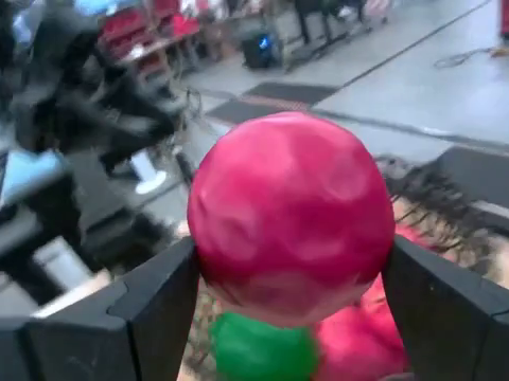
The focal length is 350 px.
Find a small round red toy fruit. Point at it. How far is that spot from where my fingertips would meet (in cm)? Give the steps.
Where the fingertips would meet: pixel (286, 250), depth ≈ 10.9 cm
Small round red toy fruit: pixel (291, 217), depth ≈ 8.6 cm
Ahead = object depth − fingertip depth = 8.6 − 10.9 = -2.3 cm
Right of the fingertips ≈ -0.1 cm
Down from the fingertips ≈ -1.2 cm
Total distance = √(ahead² + right² + down²) = √((-2.3)² + (-0.1)² + (-1.2)²) = 2.6 cm
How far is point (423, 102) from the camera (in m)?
2.631
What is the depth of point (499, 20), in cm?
300.7
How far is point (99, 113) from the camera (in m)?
0.326
